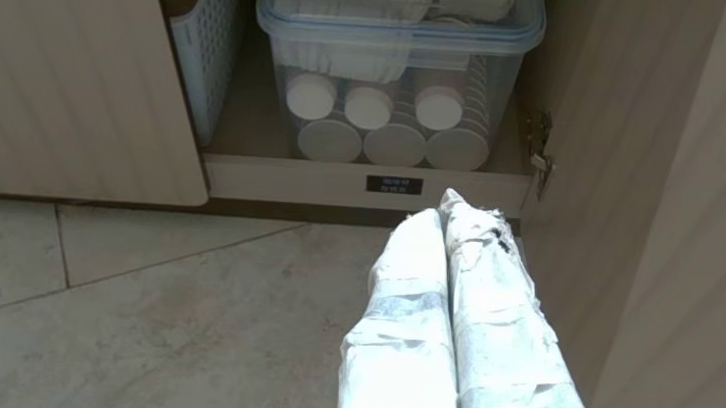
Q: Is it the white slotted basket at (206, 35) or the point at (564, 164) that's farther from the camera?
Options: the white slotted basket at (206, 35) | the point at (564, 164)
A: the white slotted basket at (206, 35)
Q: From where the camera stands, is the point at (603, 227) or the point at (134, 141) closer?
Options: the point at (603, 227) | the point at (134, 141)
A: the point at (603, 227)
Q: Is the point at (15, 60) nearer to the camera than the point at (201, 109), or the other way round?
Options: the point at (201, 109) | the point at (15, 60)
A: the point at (15, 60)
